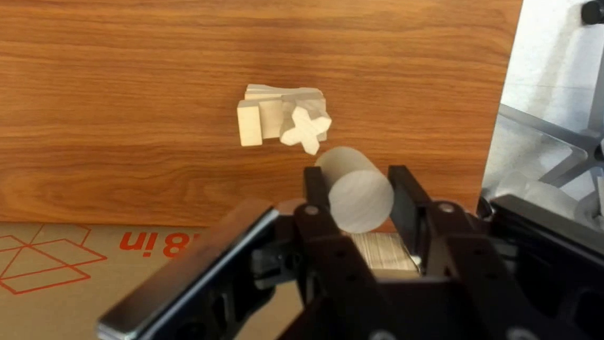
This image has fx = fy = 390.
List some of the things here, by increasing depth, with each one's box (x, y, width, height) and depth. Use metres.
1. wooden block: [280, 100, 52, 55], 0.231 m
2. wooden block: [237, 101, 25, 45], 0.272 m
3. wooden block: [244, 84, 78, 16], 0.306 m

